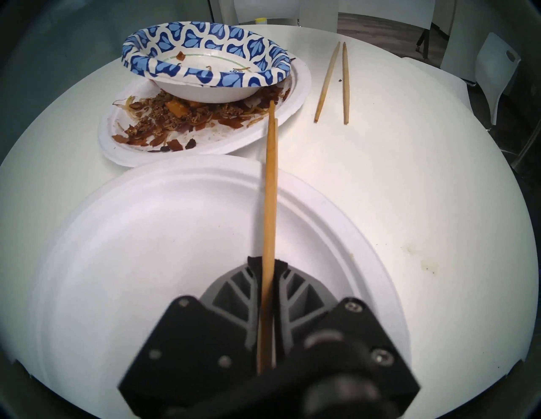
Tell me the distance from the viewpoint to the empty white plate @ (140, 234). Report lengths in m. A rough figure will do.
Around 0.15 m.
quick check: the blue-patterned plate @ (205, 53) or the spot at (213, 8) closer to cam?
The nearer one is the blue-patterned plate @ (205, 53).
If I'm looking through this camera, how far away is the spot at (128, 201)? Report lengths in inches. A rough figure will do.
It's 6 in away.
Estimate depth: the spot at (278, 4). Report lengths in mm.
1191 mm, roughly.
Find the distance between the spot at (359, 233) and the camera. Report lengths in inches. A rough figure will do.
The depth is 5 in.
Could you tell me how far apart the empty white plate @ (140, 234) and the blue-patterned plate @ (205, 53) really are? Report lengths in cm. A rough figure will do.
About 26 cm apart.
